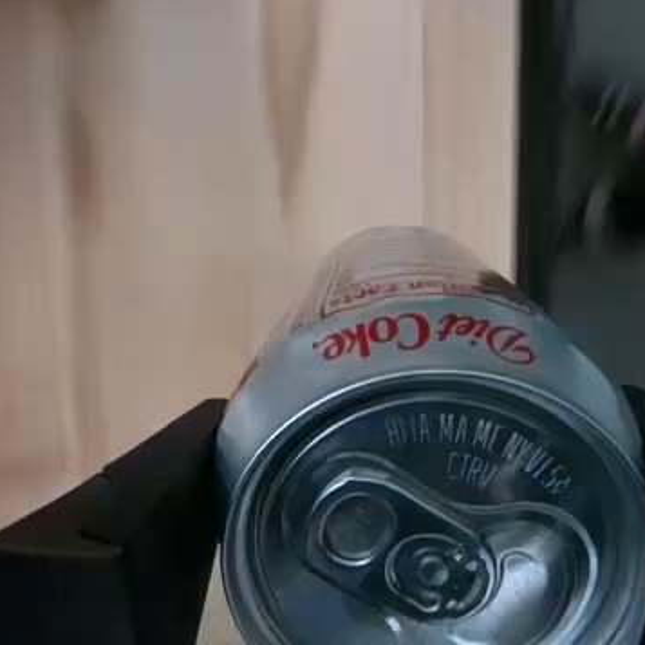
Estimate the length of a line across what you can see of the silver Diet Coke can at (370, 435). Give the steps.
Physical size ≈ 5.8 cm
Edges: (217, 435), (640, 435)
Apparent size = 640 − 217 = 423 px
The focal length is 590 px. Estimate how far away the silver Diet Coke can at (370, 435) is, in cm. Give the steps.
Distance from the camera = focal length × physical size ÷ apparent size = 590 × 5.8 ÷ 423 = 8.1 cm
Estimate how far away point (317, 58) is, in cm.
29.2
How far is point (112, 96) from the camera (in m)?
0.277
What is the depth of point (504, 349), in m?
0.077
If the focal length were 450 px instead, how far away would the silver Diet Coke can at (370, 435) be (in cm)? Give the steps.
Distance from the camera = focal length × physical size ÷ apparent size = 450 × 5.8 ÷ 423 = 6.2 cm
